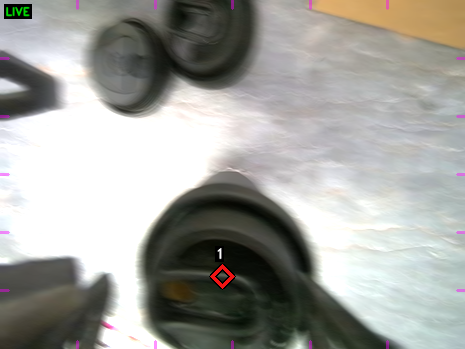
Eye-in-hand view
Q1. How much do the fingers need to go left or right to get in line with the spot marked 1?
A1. right by 0.9 cm

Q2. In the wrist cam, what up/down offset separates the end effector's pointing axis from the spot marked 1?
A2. up by 1.2 cm

